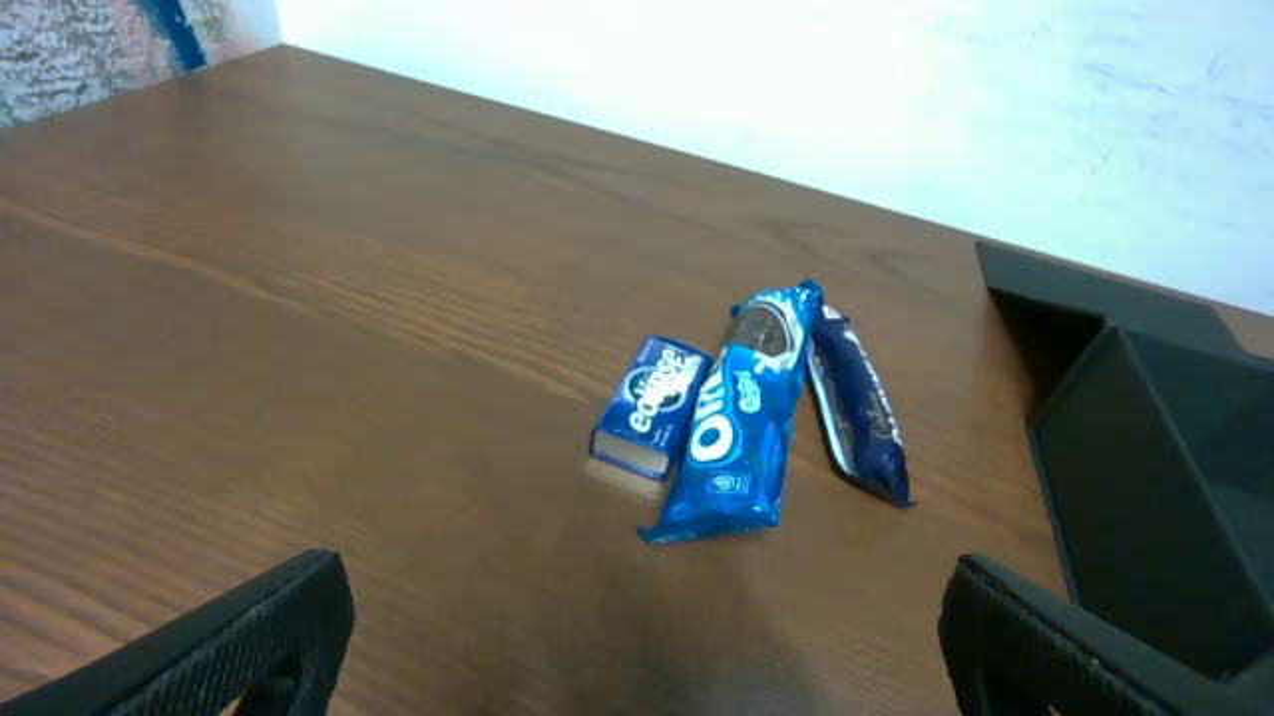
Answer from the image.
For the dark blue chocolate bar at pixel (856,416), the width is 3.5 centimetres.
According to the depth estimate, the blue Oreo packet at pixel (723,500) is 26.2 centimetres from the camera.
